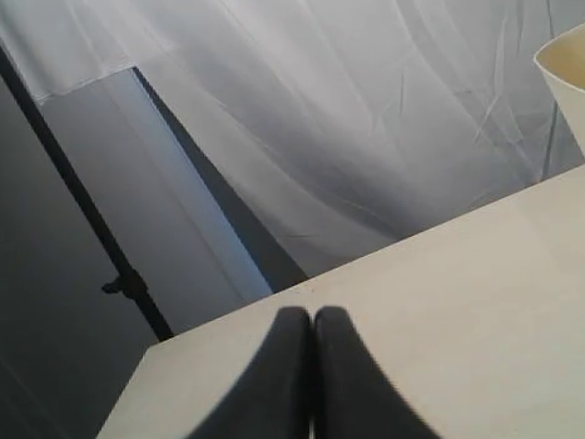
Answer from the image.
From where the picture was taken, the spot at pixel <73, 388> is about 1.360 meters away.
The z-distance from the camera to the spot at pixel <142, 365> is 0.772 meters.
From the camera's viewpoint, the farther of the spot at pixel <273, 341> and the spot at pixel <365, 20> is the spot at pixel <365, 20>.
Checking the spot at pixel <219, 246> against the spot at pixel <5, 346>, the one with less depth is the spot at pixel <219, 246>.
